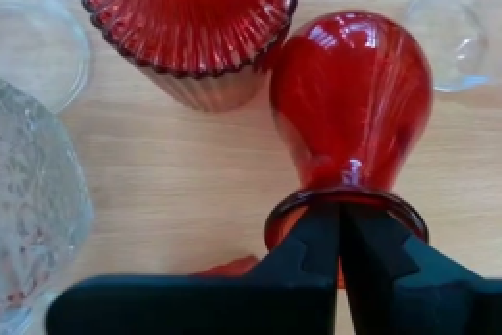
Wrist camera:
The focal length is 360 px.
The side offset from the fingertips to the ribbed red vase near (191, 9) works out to 38 millimetres to the left.
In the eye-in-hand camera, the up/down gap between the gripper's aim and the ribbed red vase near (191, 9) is 54 millimetres up.
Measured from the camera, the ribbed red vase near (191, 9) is 91 millimetres away.
